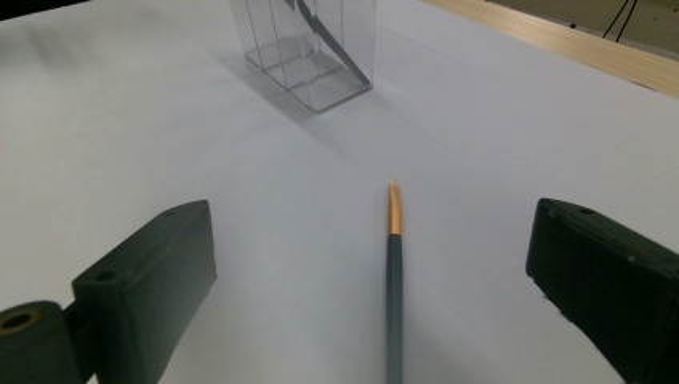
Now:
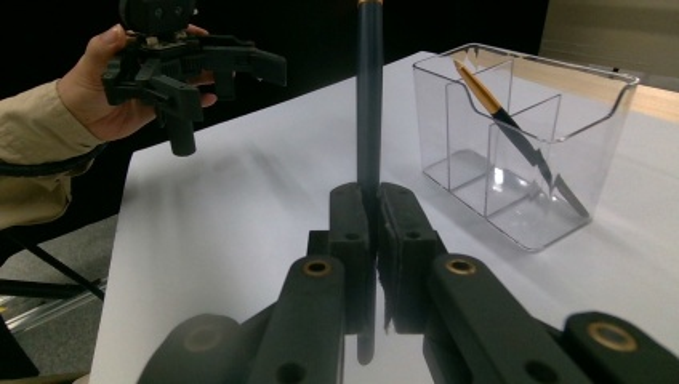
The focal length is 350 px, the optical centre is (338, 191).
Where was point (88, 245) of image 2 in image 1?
out of view
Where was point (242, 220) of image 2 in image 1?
[45, 104]
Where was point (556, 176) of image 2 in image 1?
[319, 33]
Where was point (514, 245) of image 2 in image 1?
[307, 110]
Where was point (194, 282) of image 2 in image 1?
out of view
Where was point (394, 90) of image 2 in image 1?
out of view
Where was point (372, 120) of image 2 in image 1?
moved
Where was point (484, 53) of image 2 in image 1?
out of view
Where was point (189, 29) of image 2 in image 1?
out of view
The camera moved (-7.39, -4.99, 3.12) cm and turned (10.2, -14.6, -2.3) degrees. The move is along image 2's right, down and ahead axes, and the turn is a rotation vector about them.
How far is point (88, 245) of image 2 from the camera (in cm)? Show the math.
Match in image 1: out of view, so can't triangulate
Depth ≈ 149.7 cm
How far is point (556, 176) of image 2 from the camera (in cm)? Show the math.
Match in image 1: (319, 33)
Lens distortion: small
Without the rotation = (319, 33) rotated by (-10.2, 14.6, 2.3) degrees = (413, 102)
Shift in x = 413 - 556 = -143 px
Pixels from centre = 413 - 338 = 75 px
Depth = (focal length · move right - pixels from centre · move ahead) / shift = (350 · (-7.39) - 75 · 3.12) / (-143) = (-2586.5 - 234) / (-143) = -2820.5 / (-143) = 19.7 cm
